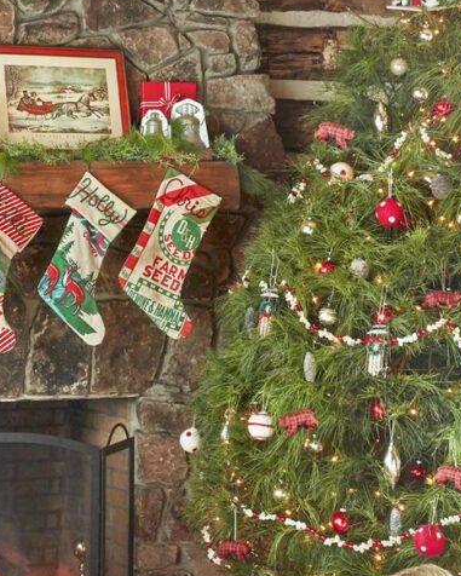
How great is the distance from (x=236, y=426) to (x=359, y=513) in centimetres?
47

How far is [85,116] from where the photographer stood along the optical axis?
394 cm

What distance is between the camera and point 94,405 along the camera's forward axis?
4.40 metres

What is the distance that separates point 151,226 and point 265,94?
747 millimetres

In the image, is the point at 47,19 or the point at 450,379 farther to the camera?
the point at 47,19

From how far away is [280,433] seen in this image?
340 cm

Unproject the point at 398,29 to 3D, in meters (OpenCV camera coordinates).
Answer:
(0.49, -0.75, 3.65)

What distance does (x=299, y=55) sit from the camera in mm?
4495

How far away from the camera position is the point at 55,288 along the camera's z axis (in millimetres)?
3629

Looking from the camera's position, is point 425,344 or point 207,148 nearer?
point 425,344

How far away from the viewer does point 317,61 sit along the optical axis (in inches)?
178

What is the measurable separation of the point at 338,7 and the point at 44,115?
127 cm

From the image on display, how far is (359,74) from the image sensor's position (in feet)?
12.0

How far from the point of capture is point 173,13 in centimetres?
414

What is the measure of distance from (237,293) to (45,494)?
1017 millimetres

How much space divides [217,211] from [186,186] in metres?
0.25

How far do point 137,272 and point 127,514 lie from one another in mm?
928

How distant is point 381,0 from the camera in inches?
181

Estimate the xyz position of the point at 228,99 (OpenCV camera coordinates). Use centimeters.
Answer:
(-1, -64, 420)

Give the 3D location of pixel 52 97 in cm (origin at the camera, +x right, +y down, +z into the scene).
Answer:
(-57, -61, 390)

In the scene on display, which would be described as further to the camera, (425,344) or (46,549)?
(46,549)
